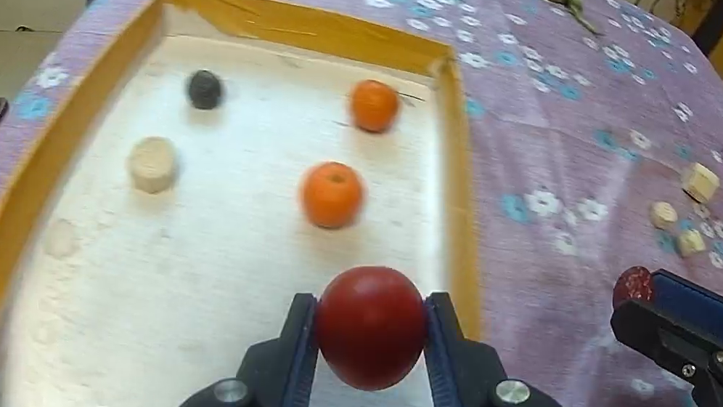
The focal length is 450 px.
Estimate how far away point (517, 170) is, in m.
0.312
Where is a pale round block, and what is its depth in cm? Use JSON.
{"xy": [155, 157], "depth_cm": 22.9}
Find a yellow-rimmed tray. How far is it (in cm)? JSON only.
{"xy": [99, 291], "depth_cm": 19.0}
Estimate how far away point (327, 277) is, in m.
0.230
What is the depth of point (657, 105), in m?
0.458
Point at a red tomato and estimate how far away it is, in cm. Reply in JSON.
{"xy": [369, 317], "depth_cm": 10.5}
